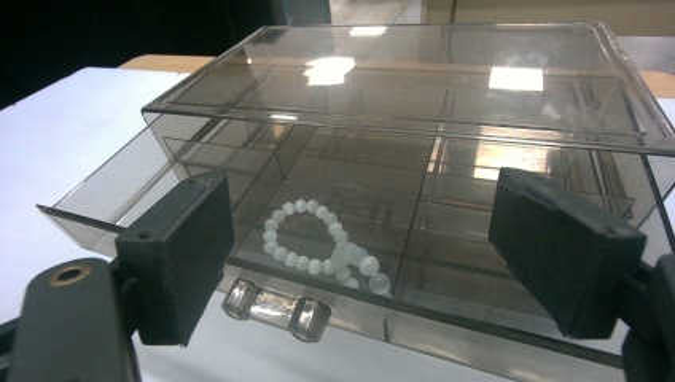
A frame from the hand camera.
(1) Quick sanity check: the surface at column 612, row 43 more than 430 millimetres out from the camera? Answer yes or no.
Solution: No.
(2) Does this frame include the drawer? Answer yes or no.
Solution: Yes.
